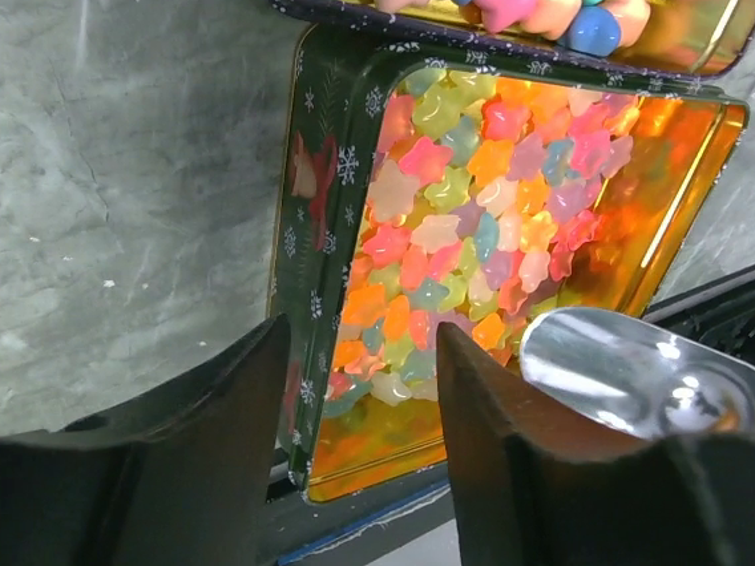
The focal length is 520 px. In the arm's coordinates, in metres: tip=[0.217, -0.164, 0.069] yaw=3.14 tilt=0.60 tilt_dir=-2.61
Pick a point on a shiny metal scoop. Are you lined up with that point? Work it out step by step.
Shiny metal scoop: at (642, 380)
Where the gripper would land if it went straight down: (347, 312)
Gap right in the picture ≈ 0.136 m
Gap up in the picture ≈ -0.077 m
Picture right, in the arm's axes = (cos(yaw), sin(yaw)) = (cos(3.14), sin(3.14)) = (-1.000, 0.002)
Picture up, in the arm's axes = (-sin(yaw), cos(yaw)) = (-0.002, -1.000)
Move = gap right * picture right + gap up * picture up = 0.136 * (-1.000, 0.002) + (-0.077) * (-0.002, -1.000) = (-0.136, 0.077) m
New position = tip + move = (0.217, -0.164) + (-0.136, 0.077) = (0.081, -0.087) m
Length of the move = sqrt((-0.136)^2 + 0.077^2) = 0.156 m
Lined up (within 0.02 m)? 0.156 >= 0.02, so no
